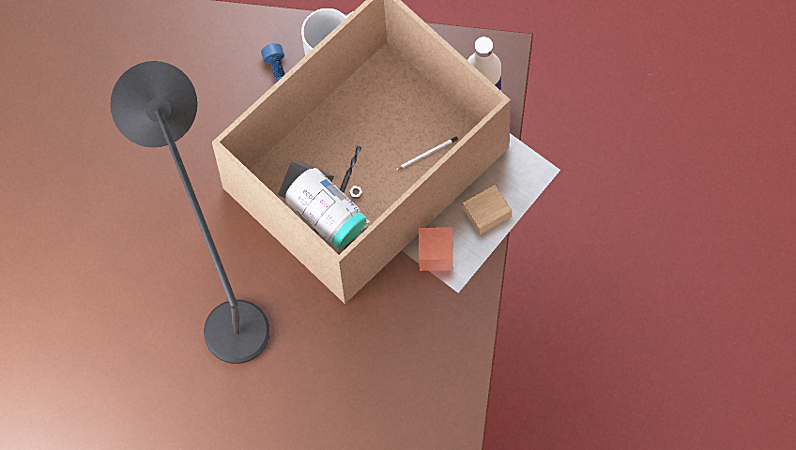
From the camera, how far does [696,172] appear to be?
18.747 feet

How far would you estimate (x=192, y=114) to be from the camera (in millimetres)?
4696

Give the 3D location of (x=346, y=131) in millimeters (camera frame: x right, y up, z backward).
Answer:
(-89, 162, -5015)

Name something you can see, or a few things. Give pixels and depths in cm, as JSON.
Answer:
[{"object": "jar", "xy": [326, 207], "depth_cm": 473.3}, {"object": "pencil", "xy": [428, 153], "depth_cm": 499.1}]

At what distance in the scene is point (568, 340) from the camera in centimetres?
560.4

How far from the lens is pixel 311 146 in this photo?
5.008 metres

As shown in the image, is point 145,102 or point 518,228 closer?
point 145,102

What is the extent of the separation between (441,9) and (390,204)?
97.2 cm

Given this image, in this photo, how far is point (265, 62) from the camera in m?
5.054

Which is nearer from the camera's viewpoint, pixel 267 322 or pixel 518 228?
pixel 267 322

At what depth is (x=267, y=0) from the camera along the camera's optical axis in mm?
5864

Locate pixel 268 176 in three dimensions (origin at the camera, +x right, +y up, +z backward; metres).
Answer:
(-0.223, 0.084, -4.991)

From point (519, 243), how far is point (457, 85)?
2.621 ft

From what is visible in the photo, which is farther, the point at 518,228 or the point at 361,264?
the point at 518,228

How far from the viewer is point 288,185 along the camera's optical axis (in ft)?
15.841

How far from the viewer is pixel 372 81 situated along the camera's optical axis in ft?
16.556

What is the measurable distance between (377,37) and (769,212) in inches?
41.70

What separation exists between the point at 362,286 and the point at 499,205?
271mm
